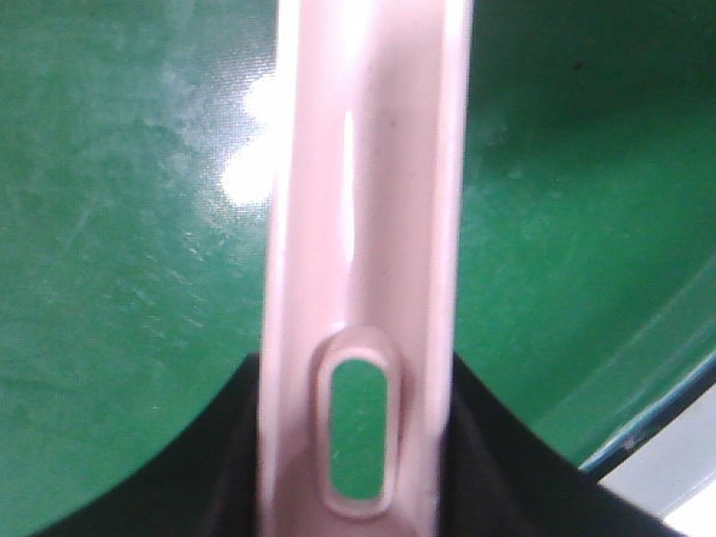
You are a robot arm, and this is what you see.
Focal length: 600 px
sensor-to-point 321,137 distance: 4.4 inches
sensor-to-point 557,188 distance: 7.8 inches
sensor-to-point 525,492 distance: 2.8 inches
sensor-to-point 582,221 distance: 8.0 inches
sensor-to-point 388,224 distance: 4.4 inches
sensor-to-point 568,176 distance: 7.7 inches
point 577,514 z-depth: 2.6 inches
